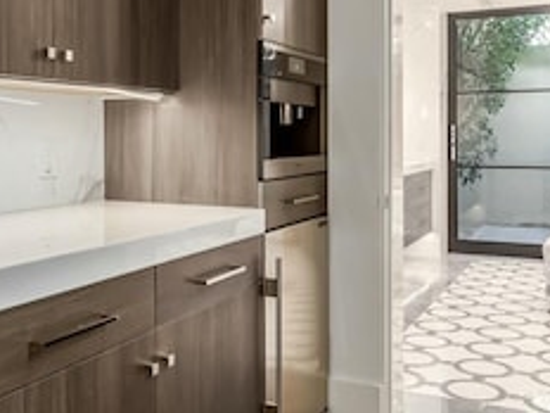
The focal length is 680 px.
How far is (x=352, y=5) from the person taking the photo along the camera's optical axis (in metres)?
2.64

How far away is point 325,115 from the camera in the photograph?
106 inches

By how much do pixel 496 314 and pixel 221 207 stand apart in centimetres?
289

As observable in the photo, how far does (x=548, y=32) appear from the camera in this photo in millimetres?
6361

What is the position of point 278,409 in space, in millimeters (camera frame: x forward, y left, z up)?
(2380, 0, -664)

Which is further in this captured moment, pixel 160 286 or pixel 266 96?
pixel 266 96

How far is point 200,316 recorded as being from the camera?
1889 millimetres

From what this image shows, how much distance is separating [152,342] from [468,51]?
18.9 feet

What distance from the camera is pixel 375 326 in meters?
2.74

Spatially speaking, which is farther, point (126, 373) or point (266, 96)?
point (266, 96)

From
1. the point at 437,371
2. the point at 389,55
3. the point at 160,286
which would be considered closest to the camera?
the point at 160,286

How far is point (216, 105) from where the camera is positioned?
222cm

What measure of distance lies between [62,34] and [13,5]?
0.19m

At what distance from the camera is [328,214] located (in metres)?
2.75

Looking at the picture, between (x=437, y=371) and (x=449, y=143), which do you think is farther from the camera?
(x=449, y=143)

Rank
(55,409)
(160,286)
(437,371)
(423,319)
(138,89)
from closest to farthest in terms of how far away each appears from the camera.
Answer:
1. (55,409)
2. (160,286)
3. (138,89)
4. (437,371)
5. (423,319)

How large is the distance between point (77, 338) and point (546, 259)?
395 centimetres

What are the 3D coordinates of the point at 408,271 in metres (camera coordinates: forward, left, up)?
(5.58, -1.03, -0.48)

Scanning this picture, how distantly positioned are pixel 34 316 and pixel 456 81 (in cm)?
600

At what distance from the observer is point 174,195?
2330 millimetres

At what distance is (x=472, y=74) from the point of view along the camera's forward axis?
6.70 metres

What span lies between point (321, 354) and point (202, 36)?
1322 mm

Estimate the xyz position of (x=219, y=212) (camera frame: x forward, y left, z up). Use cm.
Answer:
(212, 18, -1)
